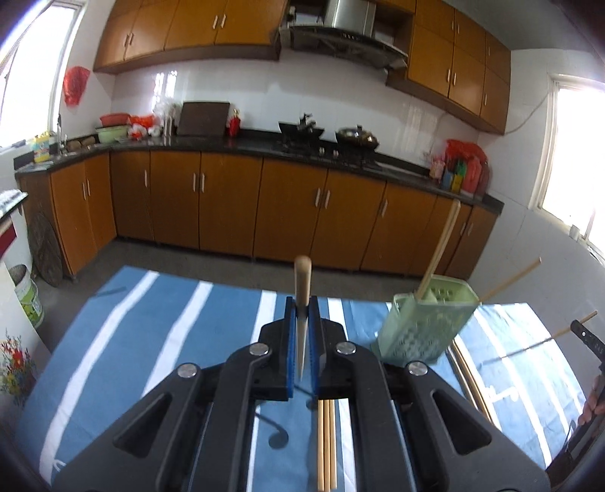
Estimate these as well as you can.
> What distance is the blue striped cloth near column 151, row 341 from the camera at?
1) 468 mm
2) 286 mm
2
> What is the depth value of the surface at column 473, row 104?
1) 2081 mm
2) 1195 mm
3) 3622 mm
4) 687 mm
2
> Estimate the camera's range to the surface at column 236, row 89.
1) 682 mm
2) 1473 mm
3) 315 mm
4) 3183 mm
2
